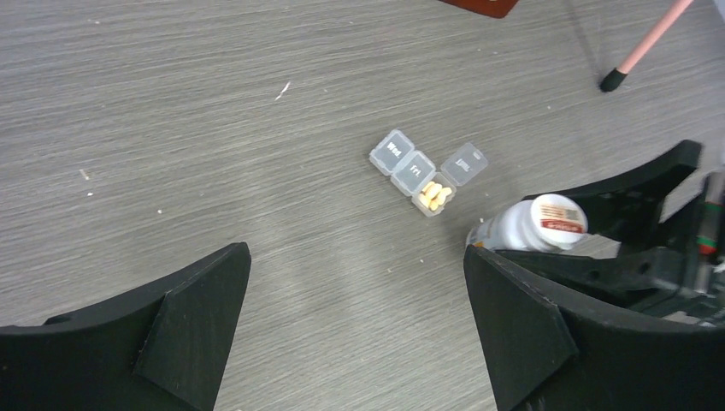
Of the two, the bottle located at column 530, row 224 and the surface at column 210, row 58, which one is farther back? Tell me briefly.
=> The surface at column 210, row 58, I'd say.
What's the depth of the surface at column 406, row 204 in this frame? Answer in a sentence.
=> The surface at column 406, row 204 sits about 14.5 in away.
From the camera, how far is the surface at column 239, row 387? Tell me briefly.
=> Close to 11.8 in.
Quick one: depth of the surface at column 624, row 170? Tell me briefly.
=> Roughly 17.6 in from the viewpoint.
